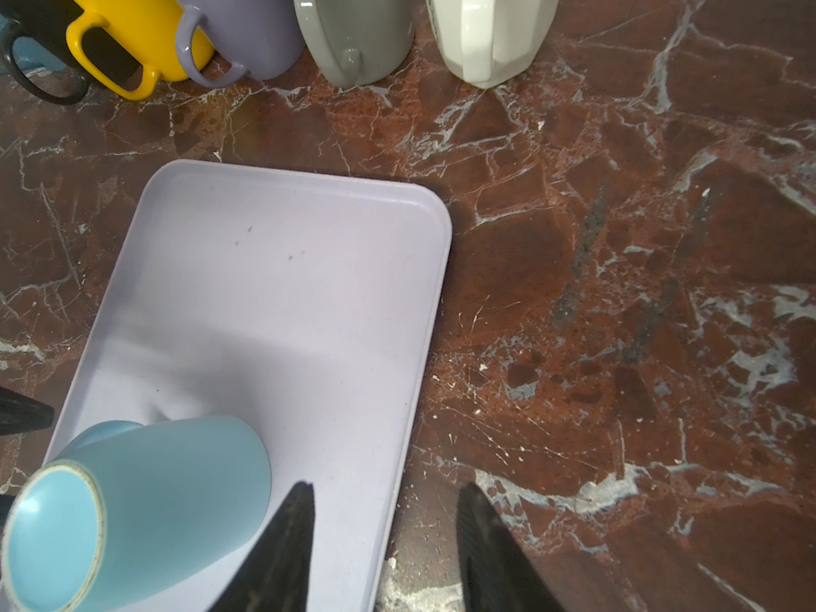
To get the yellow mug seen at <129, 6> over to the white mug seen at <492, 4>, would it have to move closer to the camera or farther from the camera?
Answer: closer
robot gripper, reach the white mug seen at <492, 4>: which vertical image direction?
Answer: up
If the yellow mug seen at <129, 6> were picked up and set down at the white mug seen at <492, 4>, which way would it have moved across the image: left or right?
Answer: right
